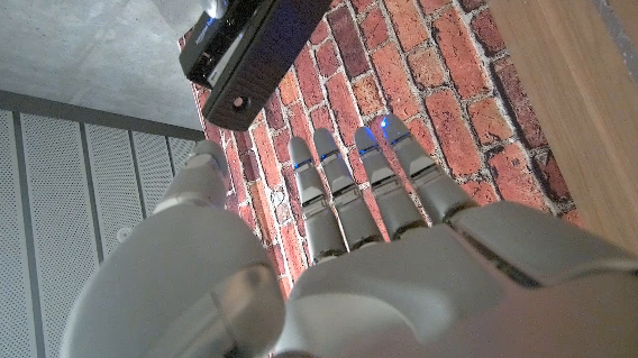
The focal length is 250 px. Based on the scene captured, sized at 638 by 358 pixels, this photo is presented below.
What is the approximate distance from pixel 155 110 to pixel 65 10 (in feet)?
1.989

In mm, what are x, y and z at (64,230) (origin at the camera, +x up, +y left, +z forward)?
(-191, 1014, 1007)

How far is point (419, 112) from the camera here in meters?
0.557

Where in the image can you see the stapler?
(254,43)

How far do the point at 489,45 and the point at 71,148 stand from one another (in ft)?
5.117

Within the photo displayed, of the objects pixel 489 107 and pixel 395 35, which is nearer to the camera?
pixel 489 107

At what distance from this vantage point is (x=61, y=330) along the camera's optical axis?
2.990ft

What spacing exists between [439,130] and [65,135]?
149.2 cm

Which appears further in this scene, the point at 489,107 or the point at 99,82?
the point at 99,82

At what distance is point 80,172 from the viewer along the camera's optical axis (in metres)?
1.107

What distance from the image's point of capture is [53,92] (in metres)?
1.069

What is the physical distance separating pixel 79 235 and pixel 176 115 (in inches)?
28.88

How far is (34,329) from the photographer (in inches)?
34.03

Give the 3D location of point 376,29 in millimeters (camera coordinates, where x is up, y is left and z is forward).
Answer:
(332, -141, 610)

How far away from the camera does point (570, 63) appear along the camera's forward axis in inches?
12.59

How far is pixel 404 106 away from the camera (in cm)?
57.2

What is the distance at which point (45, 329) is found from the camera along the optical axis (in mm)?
883

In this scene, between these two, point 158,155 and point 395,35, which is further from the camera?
point 158,155
